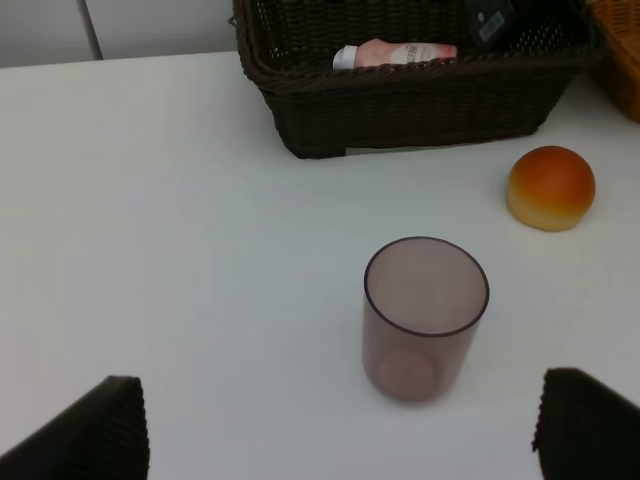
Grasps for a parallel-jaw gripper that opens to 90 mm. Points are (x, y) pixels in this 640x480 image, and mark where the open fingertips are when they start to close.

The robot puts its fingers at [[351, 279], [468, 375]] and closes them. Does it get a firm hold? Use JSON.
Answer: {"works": true}

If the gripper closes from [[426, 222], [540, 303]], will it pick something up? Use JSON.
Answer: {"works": false, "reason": "misses"}

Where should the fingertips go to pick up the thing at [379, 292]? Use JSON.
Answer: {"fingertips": [[346, 290], [499, 327]]}

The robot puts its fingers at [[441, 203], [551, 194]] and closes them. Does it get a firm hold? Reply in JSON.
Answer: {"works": false, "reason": "finger_hits_object"}

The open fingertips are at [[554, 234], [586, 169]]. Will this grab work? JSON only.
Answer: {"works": true}

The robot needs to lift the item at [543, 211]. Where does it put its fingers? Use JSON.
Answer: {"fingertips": [[494, 192], [604, 185]]}

